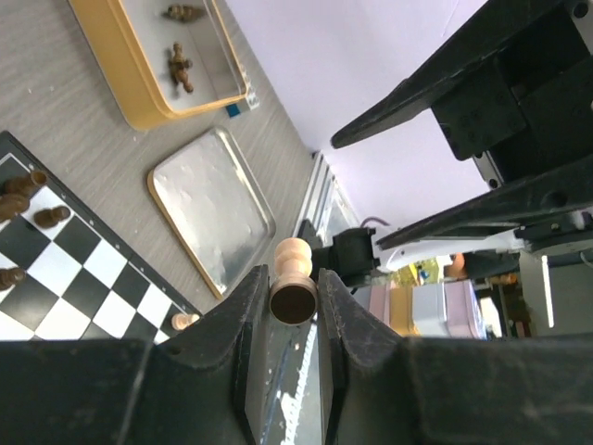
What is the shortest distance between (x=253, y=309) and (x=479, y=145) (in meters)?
0.184

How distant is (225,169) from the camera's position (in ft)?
1.851

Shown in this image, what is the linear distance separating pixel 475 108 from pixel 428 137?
630 mm

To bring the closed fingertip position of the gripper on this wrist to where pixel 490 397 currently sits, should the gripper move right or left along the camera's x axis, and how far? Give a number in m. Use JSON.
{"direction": "right", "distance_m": 0.018}

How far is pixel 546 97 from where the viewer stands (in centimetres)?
18.5

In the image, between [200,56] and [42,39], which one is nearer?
[42,39]

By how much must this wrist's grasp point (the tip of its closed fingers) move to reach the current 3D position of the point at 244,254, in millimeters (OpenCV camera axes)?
(-70, 26, 408)

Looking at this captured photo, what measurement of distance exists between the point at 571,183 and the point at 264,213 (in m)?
0.483

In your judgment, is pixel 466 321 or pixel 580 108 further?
pixel 466 321

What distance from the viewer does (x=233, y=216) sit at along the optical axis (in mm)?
553

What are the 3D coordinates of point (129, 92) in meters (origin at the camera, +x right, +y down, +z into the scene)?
(-0.173, -0.134, 0.412)

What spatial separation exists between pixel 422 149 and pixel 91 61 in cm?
64.0

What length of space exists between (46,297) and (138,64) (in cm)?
23.5

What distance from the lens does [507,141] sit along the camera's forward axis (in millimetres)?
221

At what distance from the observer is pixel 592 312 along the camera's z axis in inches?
183.20

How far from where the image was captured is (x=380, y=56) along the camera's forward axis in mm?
718

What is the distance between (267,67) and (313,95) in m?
0.105

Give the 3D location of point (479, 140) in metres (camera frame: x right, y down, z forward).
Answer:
(0.103, -0.046, 0.224)

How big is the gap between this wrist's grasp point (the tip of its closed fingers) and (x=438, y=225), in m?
0.086

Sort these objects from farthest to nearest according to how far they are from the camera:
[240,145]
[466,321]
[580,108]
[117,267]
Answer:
[466,321] → [240,145] → [117,267] → [580,108]

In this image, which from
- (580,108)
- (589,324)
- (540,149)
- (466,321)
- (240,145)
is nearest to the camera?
(580,108)

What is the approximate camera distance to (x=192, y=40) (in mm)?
559

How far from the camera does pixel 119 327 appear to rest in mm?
348

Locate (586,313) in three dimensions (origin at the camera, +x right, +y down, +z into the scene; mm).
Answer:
(3423, 1079, 4676)

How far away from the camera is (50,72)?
14.24 inches

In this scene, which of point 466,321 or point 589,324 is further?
point 589,324

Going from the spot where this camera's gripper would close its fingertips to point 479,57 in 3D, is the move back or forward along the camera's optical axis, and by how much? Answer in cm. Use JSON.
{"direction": "forward", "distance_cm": 3.3}
